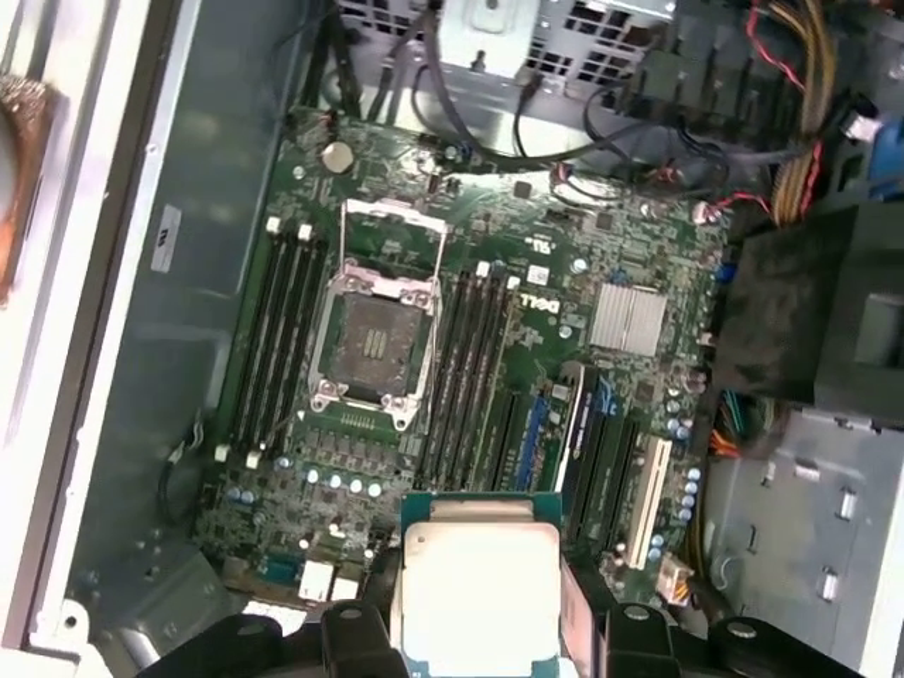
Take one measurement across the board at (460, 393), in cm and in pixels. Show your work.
Actual size ≈ 30.6 cm
Opposite edges: (235, 342), (685, 445)
Size in the image = √((685 − 235)² + (445 − 342)²) = 462 px
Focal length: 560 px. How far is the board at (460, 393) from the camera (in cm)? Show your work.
Distance from the camera = focal length × actual size ÷ size in the image = 560 × 30.6 ÷ 462 = 37.1 cm
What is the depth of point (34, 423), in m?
0.379
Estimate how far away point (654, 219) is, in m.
0.376
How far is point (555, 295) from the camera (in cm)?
37.4
